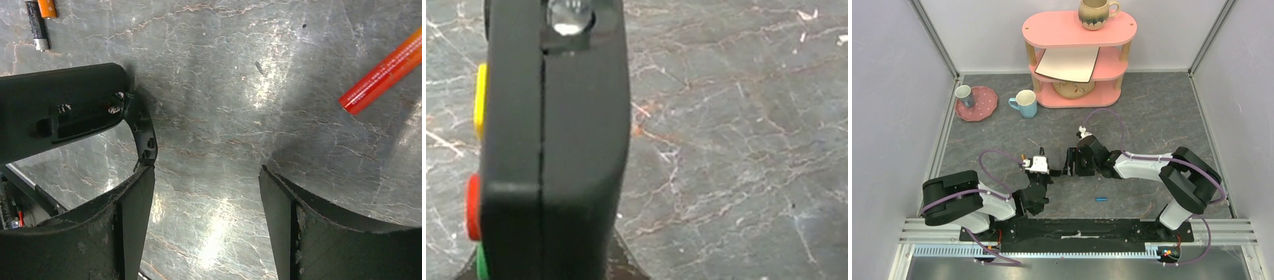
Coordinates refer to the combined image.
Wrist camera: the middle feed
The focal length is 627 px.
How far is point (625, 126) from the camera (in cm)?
6.2
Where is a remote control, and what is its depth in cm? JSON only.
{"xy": [547, 123], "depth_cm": 6.1}
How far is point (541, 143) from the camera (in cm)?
6.0
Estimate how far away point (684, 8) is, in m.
0.341
